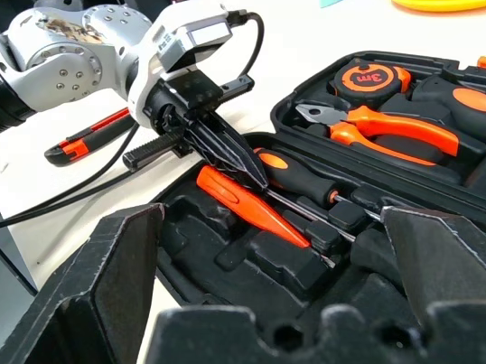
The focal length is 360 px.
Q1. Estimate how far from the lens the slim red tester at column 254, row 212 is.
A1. 24.2 cm

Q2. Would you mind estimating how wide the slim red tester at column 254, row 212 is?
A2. 1.9 cm

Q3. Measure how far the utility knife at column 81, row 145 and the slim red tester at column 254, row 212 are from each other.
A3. 25.7 cm

